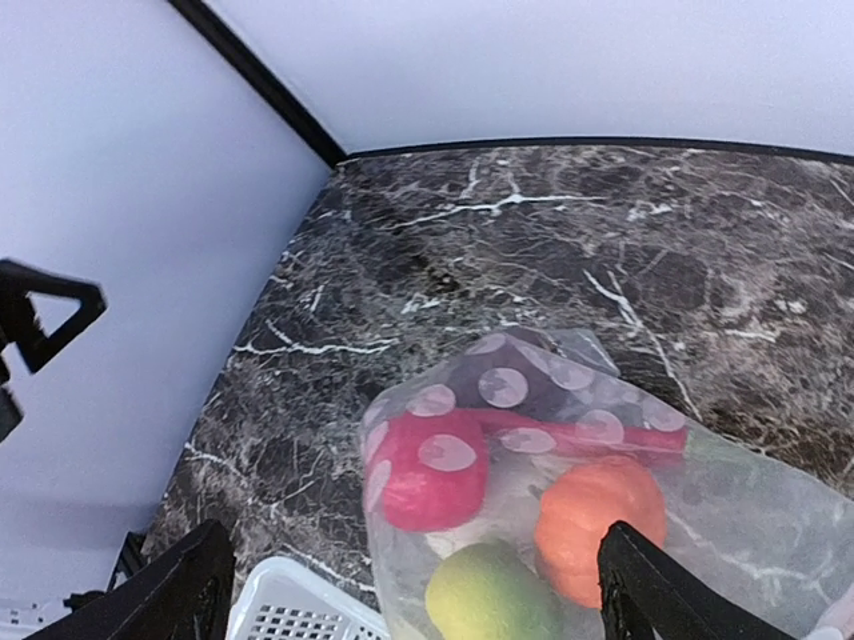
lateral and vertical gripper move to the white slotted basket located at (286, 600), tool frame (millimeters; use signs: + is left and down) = (+100, +237)
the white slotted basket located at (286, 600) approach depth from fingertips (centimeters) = 11.4
